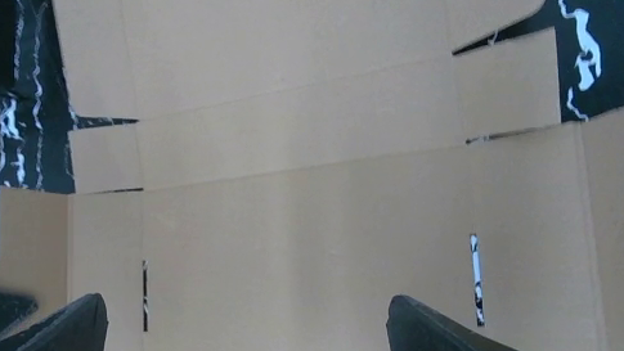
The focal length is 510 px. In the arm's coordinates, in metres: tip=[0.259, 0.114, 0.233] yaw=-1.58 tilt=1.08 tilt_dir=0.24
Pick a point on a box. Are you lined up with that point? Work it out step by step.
Box: pixel (304, 184)
Where the gripper would land if lowered straight down: (381, 313)
Error right in the picture ≈ -0.052 m
Error up in the picture ≈ 0.096 m
Picture right, in the arm's axes = (cos(yaw), sin(yaw)) = (cos(-1.58), sin(-1.58)) = (-0.009, -1.000)
Picture up, in the arm's axes = (-sin(yaw), cos(yaw)) = (1.000, -0.009)
Move = error right × picture right + error up × picture up = -0.052 × (-0.009, -1.000) + 0.096 × (1.000, -0.009) = (0.096, 0.051) m
Target = tip + move = (0.259, 0.114) + (0.096, 0.051) = (0.355, 0.165) m
Length of the move = √(0.096² + 0.051²) = 0.109 m
Lined up (within 0.02 m)? 0.109 ≥ 0.02, so no
